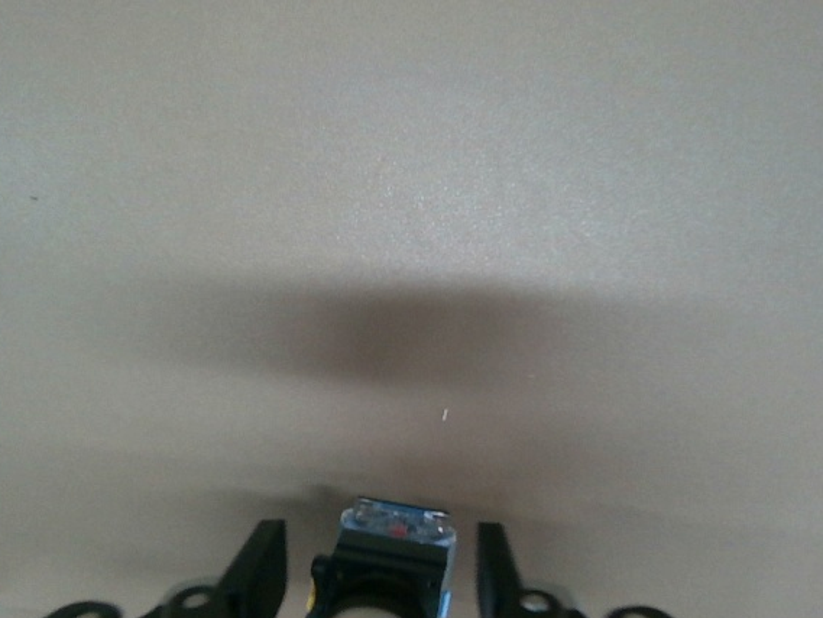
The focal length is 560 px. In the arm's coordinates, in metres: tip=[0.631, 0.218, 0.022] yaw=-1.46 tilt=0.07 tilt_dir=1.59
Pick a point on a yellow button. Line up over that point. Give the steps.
Yellow button: pixel (391, 572)
Spot straight below the gripper: (384, 553)
Offset right in the image ≈ 0.003 m
Offset up in the image ≈ 0.001 m
Image right, in the arm's axes = (cos(yaw), sin(yaw)) = (cos(-1.46), sin(-1.46)) = (0.111, -0.994)
Image up, in the arm's axes = (-sin(yaw), cos(yaw)) = (0.994, 0.111)
Move = offset right × image right + offset up × image up = 0.003 × (0.111, -0.994) + 0.001 × (0.994, 0.111) = (0.001, -0.003) m
Goal = tip + move = (0.631, 0.218) + (0.001, -0.003) = (0.632, 0.215) m
Length of the move = √(0.001² + (-0.003)²) = 0.003 m
Lined up before moving (within 0.02 m)? 0.003 < 0.02, so yes
